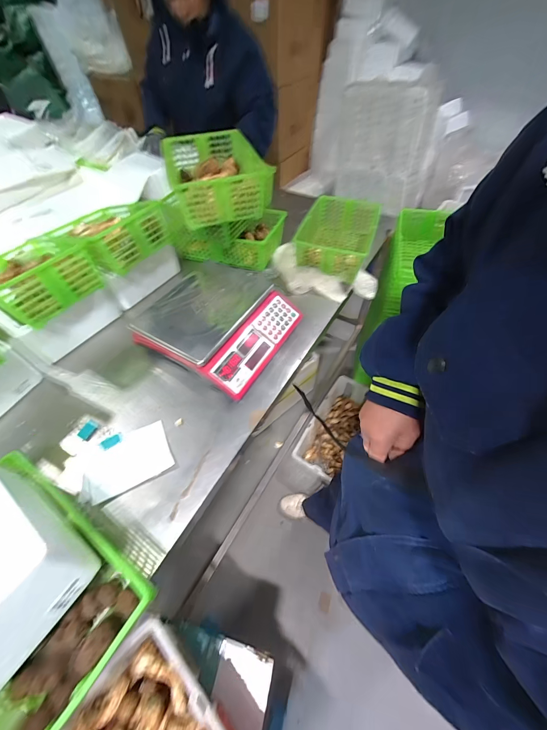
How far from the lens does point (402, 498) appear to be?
0.32 metres

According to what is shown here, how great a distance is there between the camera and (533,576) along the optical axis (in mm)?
130

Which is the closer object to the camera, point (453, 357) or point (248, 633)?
point (453, 357)

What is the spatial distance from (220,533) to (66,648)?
73.5 centimetres

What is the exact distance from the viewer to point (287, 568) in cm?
109.1

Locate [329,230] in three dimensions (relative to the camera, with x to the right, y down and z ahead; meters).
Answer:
(0.197, -0.475, 1.003)

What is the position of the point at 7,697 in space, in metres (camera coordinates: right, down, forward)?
(-0.345, 0.430, 0.367)

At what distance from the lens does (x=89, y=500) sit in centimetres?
52.0

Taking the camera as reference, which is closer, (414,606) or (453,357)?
(453,357)

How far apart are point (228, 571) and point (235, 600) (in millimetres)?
88

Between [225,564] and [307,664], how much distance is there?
15.77 inches

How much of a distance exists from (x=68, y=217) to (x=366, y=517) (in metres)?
1.28

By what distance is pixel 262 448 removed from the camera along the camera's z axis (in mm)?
1333

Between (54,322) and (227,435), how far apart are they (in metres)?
0.47

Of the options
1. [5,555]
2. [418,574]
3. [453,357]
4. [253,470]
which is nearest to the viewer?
[453,357]

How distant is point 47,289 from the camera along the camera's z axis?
582mm

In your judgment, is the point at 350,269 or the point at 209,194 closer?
the point at 209,194

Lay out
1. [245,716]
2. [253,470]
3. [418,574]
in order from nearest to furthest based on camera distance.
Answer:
[418,574] → [245,716] → [253,470]

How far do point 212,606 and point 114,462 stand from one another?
717 mm

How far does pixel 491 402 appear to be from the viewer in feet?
0.53

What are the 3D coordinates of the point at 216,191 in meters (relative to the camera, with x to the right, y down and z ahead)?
(-0.124, -0.375, 0.614)

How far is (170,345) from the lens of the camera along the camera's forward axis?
24.16 inches

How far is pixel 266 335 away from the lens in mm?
692
